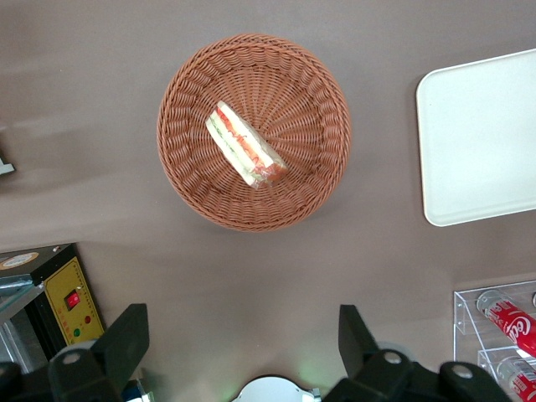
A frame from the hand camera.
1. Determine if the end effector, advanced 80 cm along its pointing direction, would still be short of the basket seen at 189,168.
no
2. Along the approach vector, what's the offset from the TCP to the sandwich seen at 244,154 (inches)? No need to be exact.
12
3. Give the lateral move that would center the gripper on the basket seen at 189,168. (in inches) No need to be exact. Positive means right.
-5
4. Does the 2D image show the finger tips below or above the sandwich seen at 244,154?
below
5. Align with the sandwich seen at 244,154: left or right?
left
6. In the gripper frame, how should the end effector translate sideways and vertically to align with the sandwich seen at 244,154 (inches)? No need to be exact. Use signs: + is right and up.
[-1, 3]
